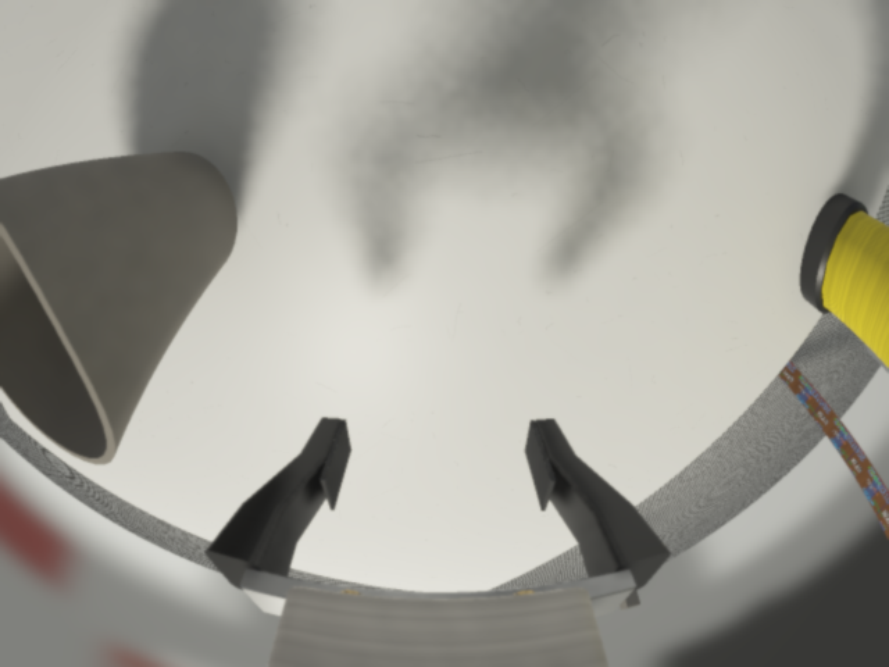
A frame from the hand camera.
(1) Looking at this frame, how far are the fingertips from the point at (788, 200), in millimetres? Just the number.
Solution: 233
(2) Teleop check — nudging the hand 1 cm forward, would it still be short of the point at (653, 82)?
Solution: yep
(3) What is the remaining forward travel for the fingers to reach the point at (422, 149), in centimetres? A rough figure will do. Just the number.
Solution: 4
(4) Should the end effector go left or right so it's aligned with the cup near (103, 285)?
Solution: left
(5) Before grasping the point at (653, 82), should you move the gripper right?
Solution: yep
